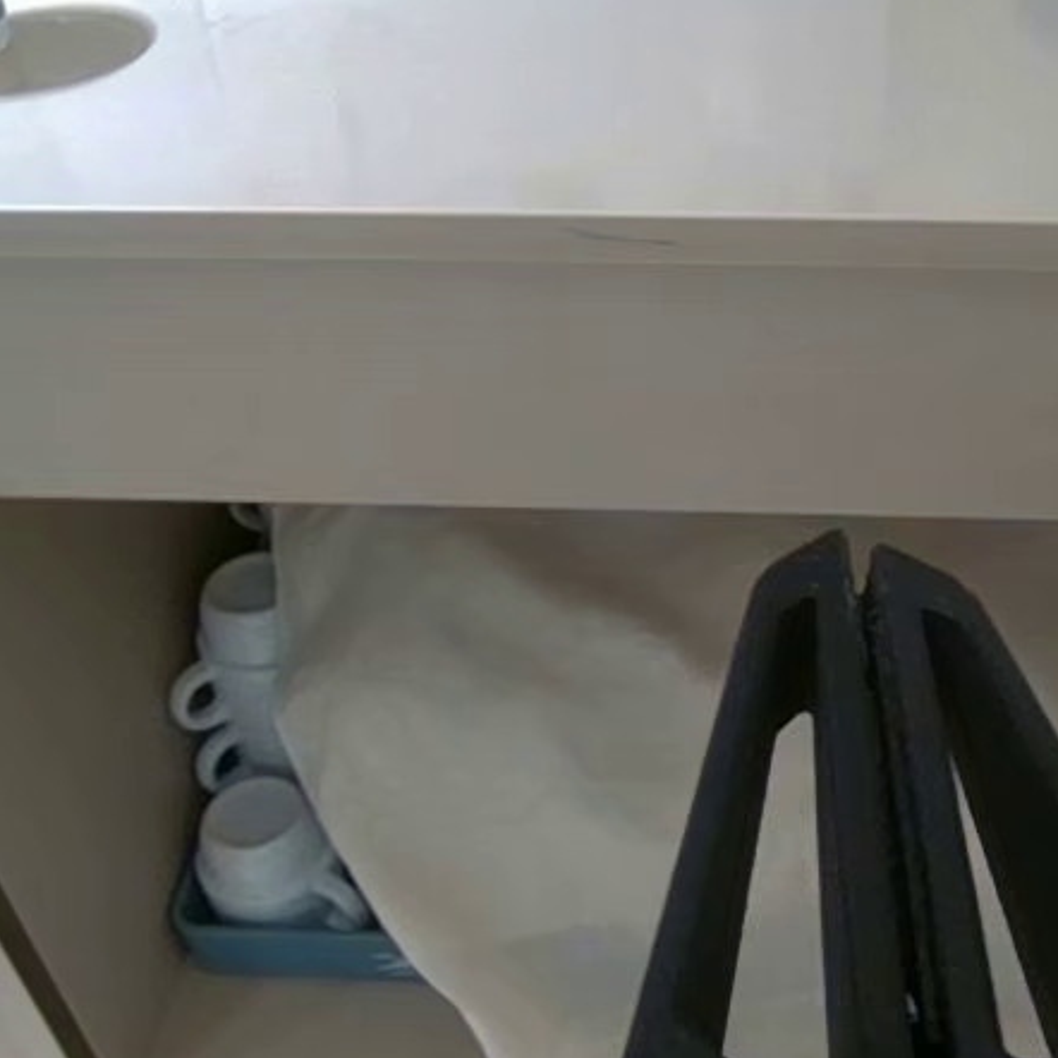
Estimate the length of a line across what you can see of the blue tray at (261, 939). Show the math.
Real size ≈ 12.1 cm
Edges: (171, 909), (382, 980)
Apparent size = √((382 − 171)² + (980 − 909)²) = 223 px
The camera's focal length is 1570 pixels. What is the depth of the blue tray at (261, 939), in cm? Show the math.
Distance = focal length × real size ÷ apparent size = 1570 × 12.1 ÷ 223 = 85.2 cm
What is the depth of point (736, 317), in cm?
45.4
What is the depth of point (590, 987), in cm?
78.3
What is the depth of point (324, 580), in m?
0.807
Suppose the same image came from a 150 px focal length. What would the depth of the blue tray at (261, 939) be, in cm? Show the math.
Distance = focal length × real size ÷ apparent size = 150 × 12.1 ÷ 223 = 8.1 cm
